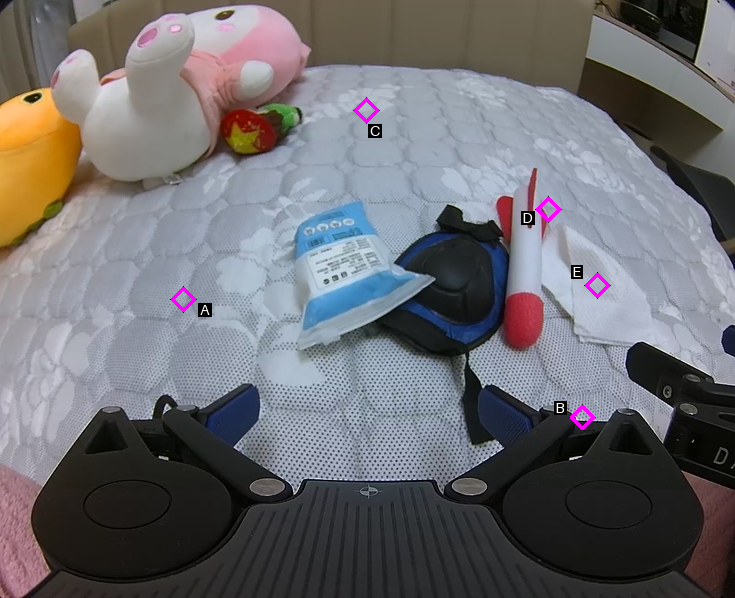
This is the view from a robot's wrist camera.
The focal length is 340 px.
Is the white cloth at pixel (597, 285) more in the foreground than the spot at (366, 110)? Yes.
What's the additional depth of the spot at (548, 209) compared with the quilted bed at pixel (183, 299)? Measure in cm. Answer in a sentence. Depth-wise, the spot at (548, 209) exceeds the quilted bed at pixel (183, 299) by 8.0 centimetres.
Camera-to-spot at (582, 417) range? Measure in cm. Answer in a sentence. In this image, the depth of the spot at (582, 417) is roughly 20.8 centimetres.
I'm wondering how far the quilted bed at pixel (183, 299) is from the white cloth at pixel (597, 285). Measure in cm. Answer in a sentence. The 3D distance between the white cloth at pixel (597, 285) and the quilted bed at pixel (183, 299) comes to 36.4 centimetres.
